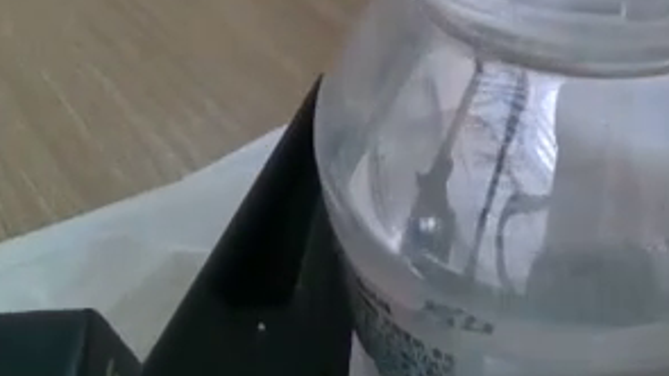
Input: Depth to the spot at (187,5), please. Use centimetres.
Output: Close to 34.2 centimetres.
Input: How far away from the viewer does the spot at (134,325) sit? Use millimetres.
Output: Roughly 202 millimetres from the viewpoint.
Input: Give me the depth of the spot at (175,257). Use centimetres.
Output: Around 20.6 centimetres.
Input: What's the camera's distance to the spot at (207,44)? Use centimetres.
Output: I'd say 32.3 centimetres.
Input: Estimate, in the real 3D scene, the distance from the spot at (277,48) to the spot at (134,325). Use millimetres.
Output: It comes to 148 millimetres.
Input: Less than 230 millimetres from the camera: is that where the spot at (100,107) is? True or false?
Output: false
